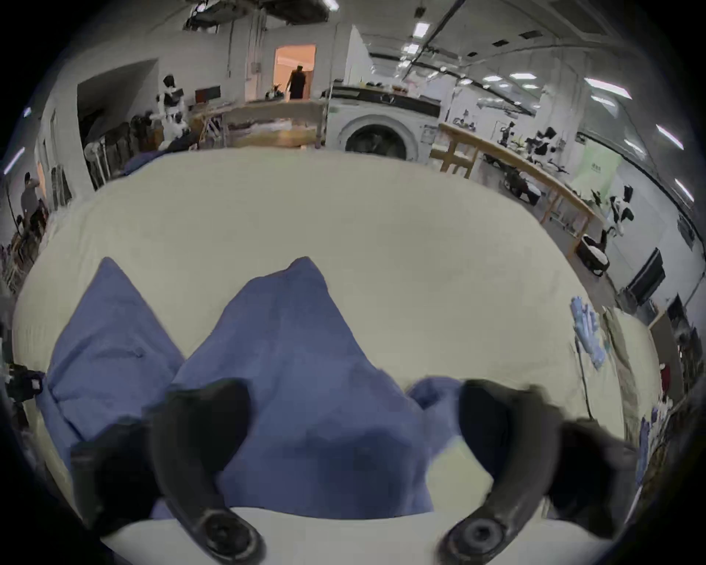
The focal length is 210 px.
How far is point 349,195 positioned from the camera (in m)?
0.402

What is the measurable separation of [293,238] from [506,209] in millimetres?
680

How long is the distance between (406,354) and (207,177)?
61.2 centimetres

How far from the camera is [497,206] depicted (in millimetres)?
542

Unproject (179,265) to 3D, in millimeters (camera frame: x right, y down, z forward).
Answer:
(-237, -24, 222)

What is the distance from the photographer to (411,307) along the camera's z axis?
231 millimetres

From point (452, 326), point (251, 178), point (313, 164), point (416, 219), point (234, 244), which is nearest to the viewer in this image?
point (452, 326)

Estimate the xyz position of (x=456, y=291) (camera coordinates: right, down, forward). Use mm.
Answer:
(140, 12, 260)

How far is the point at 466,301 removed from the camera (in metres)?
0.250

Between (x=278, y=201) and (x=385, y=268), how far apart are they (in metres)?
0.237

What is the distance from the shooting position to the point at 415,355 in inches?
7.59

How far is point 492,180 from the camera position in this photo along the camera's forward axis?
328.1 centimetres

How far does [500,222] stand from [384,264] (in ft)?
1.385

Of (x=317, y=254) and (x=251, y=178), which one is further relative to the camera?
(x=251, y=178)

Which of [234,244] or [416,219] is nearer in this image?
[234,244]

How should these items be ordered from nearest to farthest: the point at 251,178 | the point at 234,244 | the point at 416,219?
the point at 234,244
the point at 416,219
the point at 251,178

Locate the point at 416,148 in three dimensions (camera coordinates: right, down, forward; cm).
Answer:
(34.5, -72.3, 94.8)

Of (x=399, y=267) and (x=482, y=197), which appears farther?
(x=482, y=197)

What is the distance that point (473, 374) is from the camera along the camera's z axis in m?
0.183

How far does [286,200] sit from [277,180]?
0.110 meters

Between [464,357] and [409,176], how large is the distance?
1.723 ft

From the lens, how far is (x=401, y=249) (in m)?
0.301

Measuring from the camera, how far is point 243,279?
22.4 centimetres
